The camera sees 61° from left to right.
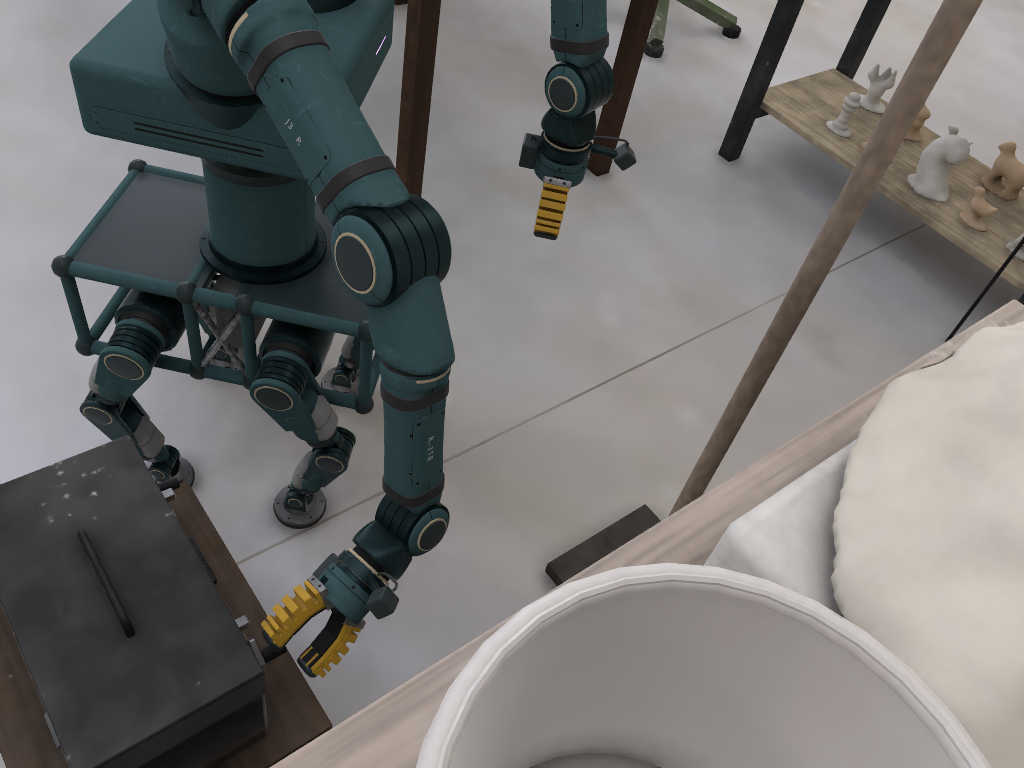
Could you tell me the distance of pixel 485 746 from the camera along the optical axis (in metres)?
0.45

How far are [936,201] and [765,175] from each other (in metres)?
0.52

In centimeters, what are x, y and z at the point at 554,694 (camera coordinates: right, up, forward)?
(2.3, -17.0, 47.5)

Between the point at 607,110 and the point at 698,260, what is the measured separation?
0.49 meters

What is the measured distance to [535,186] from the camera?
8.151ft

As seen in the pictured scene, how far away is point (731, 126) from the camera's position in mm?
2680

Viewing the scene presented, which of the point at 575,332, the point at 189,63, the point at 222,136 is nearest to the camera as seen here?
the point at 189,63

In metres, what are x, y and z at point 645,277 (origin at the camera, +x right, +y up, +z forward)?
(0.352, 0.281, 2.291)

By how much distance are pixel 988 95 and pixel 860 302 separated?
5.331 feet

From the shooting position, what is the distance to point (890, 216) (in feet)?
8.80

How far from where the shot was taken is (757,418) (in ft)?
6.61

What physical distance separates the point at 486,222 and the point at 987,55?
261.0 centimetres

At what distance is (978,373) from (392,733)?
48.6 cm

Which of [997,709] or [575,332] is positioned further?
[575,332]

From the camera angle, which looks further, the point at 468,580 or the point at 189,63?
the point at 468,580

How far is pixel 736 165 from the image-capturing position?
273.5 centimetres

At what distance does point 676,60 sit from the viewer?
3.15 meters

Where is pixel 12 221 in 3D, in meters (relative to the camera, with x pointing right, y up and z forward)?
(-1.179, 0.384, 2.048)

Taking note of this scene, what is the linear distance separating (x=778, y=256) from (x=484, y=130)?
0.95 m

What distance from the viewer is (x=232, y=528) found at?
160.7cm

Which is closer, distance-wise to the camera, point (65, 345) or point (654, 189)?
point (65, 345)

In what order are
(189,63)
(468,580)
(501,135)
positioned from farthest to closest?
1. (501,135)
2. (468,580)
3. (189,63)

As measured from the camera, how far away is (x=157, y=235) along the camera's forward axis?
54.31 inches
